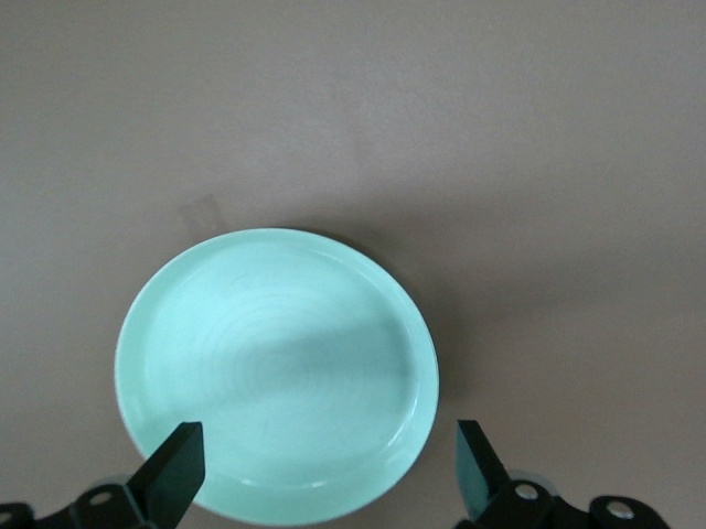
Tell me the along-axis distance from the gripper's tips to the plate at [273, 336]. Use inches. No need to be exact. 4
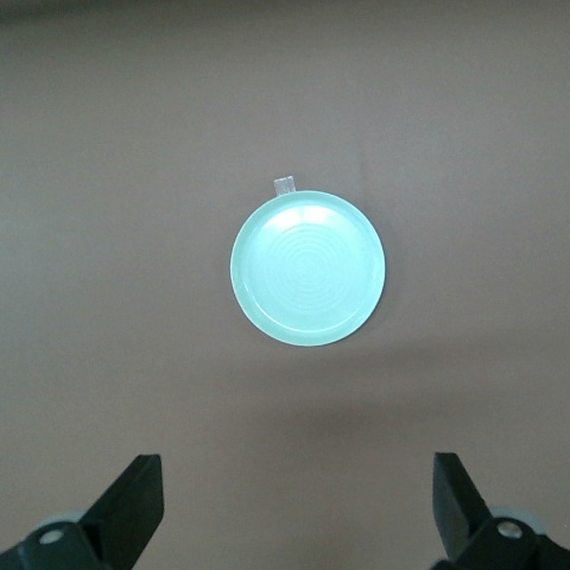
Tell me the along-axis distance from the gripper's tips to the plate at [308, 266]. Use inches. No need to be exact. 16
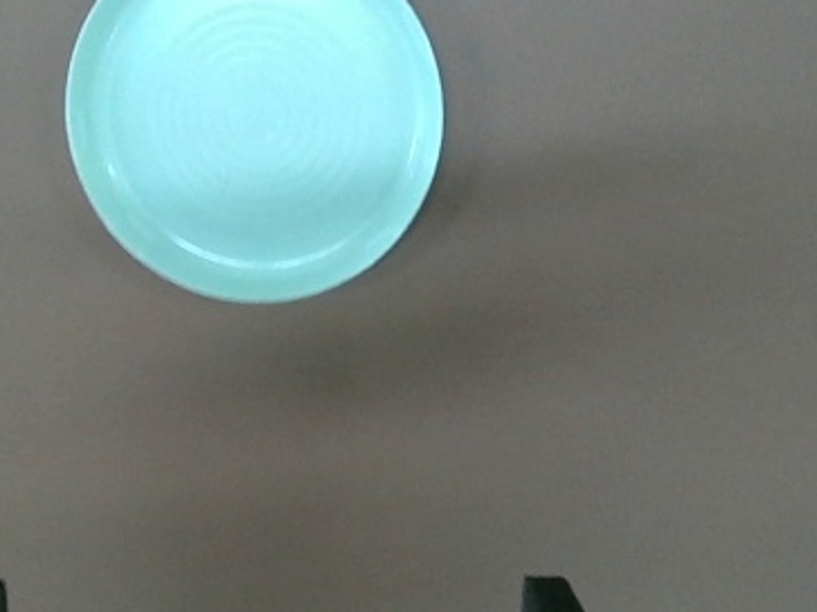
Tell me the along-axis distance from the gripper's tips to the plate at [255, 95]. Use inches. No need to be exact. 11
